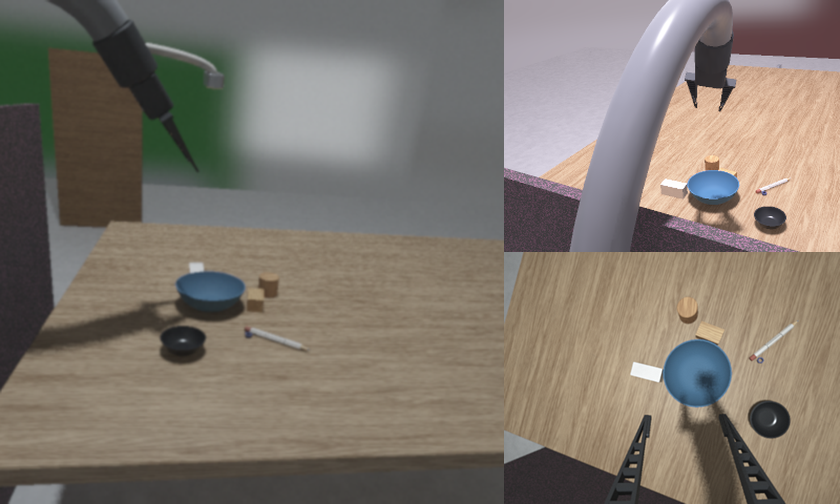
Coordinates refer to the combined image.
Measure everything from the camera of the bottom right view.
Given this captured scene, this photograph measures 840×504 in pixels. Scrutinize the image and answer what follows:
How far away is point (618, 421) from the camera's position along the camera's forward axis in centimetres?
46.1

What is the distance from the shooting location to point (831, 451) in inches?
14.97

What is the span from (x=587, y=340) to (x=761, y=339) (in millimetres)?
443

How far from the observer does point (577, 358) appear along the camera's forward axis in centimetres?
48.5

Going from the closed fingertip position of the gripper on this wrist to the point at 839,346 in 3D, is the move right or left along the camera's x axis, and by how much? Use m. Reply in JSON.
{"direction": "right", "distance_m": 0.353}

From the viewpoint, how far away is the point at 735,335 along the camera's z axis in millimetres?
419

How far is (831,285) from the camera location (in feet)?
1.277

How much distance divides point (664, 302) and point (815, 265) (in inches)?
13.74

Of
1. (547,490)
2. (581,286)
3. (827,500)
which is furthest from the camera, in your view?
(547,490)

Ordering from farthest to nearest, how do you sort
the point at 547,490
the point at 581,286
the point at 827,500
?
the point at 547,490
the point at 581,286
the point at 827,500

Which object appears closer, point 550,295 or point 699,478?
point 699,478

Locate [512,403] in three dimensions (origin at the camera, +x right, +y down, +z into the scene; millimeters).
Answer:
(-465, 74, 515)

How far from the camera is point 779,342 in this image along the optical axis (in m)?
0.403

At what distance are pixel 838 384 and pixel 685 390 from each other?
12.98 inches

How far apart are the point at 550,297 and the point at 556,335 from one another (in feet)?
0.368

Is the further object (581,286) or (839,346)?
(581,286)

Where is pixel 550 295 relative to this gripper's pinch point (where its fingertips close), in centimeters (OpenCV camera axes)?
(-35.7, -26.7, 36.5)

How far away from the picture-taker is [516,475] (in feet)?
2.051

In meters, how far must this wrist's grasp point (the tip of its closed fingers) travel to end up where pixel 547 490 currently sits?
0.724

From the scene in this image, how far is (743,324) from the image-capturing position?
1.368ft

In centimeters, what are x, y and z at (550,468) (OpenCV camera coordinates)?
(-48.4, 36.1, 70.8)

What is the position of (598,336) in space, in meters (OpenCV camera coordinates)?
(-0.197, -0.112, 0.476)

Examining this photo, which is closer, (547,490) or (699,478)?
(699,478)

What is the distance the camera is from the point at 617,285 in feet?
1.548

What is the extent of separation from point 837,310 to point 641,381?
0.471 m

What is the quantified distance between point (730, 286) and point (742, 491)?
48.2cm

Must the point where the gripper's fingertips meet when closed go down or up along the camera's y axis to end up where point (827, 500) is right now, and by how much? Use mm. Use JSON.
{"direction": "down", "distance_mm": 232}
